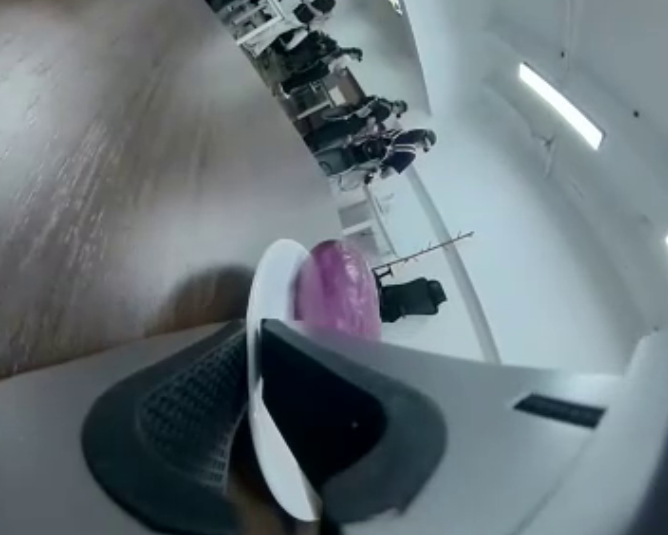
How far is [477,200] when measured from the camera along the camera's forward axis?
385.9cm

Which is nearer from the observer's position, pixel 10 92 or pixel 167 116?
pixel 10 92

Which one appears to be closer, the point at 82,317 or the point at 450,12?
the point at 82,317

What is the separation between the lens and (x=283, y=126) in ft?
1.283

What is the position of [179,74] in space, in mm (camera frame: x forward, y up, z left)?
(143, 127, 99)

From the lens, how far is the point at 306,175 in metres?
0.423

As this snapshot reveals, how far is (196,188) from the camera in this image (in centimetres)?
13.9

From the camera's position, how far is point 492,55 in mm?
3500

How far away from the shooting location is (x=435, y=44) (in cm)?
325.9

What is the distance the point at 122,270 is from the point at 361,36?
6.664m

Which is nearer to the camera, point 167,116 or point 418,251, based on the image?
point 167,116

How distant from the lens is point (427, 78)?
145.89 inches

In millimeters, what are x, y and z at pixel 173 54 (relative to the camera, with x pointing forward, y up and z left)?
(141, 146, 106)

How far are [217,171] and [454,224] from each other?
13.429 ft

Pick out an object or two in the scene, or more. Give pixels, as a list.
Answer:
- eggplant (333, 291)

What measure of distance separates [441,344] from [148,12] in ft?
12.802

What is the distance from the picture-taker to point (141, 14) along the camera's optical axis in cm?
11.1
